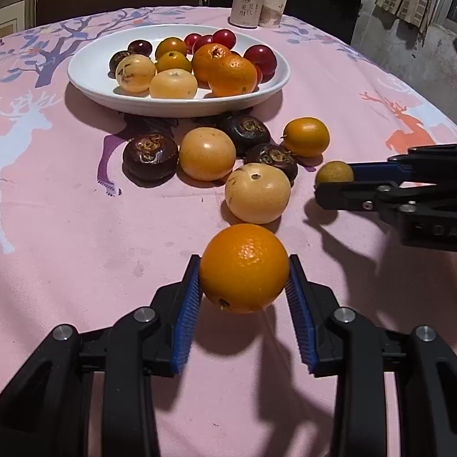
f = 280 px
(1) If the only one of the round bright orange mandarin at <244, 268> and the stem dimple at <256, 177> left unmoved is the one nearest the lens, is the stem dimple at <256, 177> left unmoved?
Solution: no
(2) To keep the smooth orange citrus at <306, 137> in view, which half of the photo should you cover, the right or left?
Solution: left
(3) If the camera moved only as far as the smooth orange citrus at <306, 137> is away, would it still fall short of the round bright orange mandarin at <244, 268>?
Solution: no
